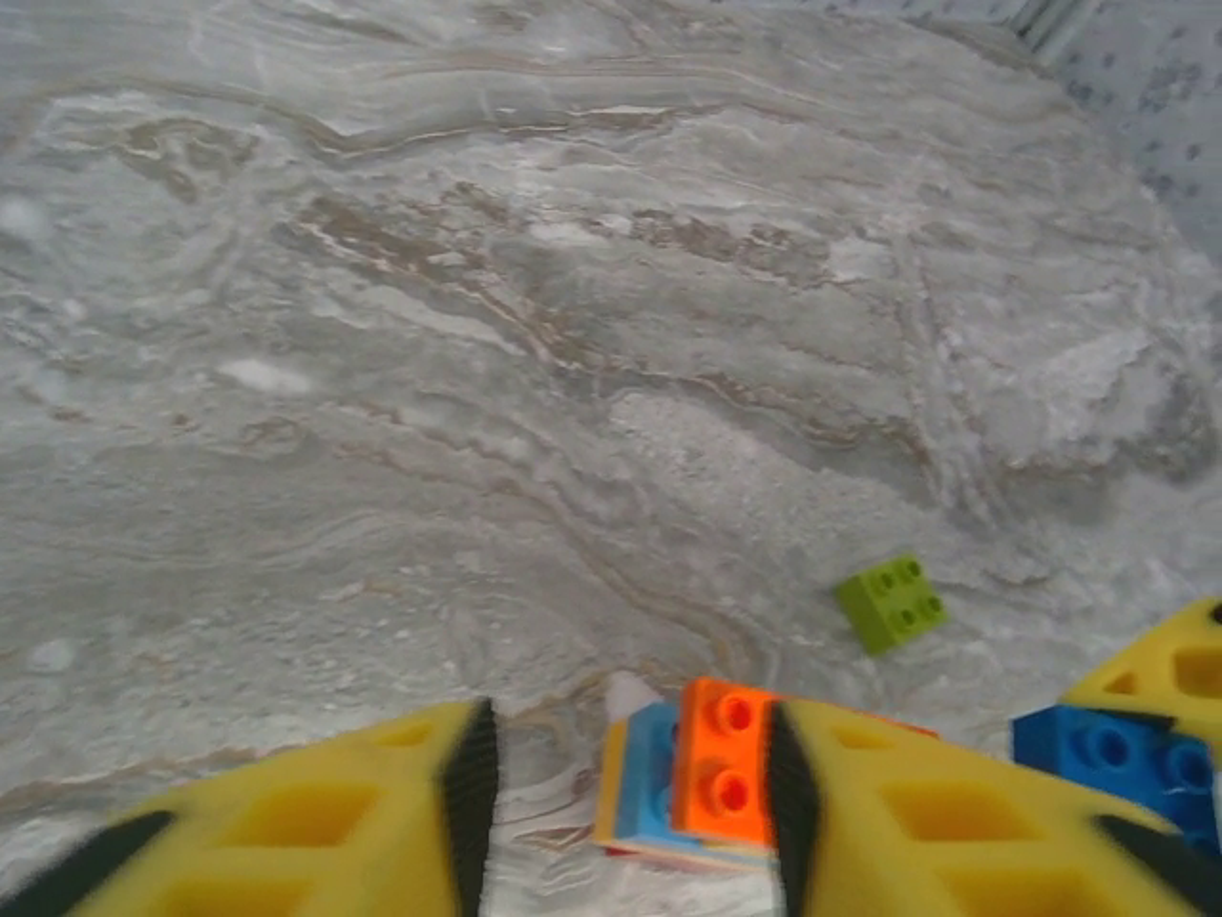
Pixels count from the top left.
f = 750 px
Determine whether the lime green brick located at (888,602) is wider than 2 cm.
yes

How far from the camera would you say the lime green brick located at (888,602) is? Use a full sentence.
The z-distance from the camera to the lime green brick located at (888,602) is 30.0 cm.

